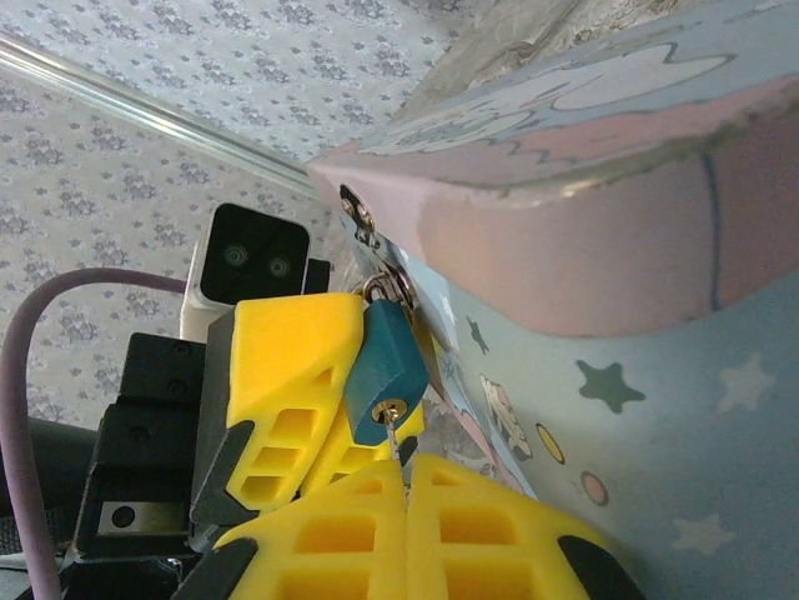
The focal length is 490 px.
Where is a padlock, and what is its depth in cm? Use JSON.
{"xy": [387, 381], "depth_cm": 10.3}
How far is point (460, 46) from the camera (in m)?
0.51
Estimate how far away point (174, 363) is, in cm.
16.5
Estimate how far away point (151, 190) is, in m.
0.76
